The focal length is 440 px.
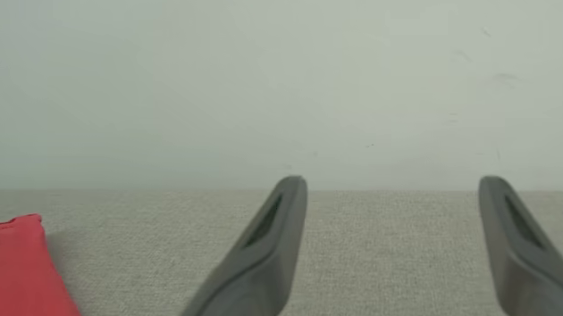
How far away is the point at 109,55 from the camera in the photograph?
57.9cm

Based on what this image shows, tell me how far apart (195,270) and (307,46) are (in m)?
0.300

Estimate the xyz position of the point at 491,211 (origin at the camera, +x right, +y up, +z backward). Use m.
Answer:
(0.044, -0.011, -0.086)

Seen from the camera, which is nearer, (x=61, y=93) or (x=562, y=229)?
(x=562, y=229)

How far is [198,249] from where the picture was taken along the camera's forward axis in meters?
0.334

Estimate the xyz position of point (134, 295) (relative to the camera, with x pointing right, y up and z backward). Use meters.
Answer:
(-0.089, -0.085, -0.296)

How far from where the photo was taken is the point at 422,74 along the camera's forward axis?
491 mm

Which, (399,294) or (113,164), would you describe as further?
(113,164)

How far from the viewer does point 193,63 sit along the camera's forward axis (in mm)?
557

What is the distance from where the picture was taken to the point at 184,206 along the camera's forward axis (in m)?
0.408

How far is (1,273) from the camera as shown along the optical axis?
0.991ft

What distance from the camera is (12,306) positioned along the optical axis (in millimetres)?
277

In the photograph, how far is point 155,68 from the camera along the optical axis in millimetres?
571

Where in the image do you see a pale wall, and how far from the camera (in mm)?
(390, 9), 472 mm

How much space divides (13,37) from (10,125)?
121 millimetres

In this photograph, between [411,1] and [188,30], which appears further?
[188,30]

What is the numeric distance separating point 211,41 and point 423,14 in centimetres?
24.6

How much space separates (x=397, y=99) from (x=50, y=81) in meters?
0.429
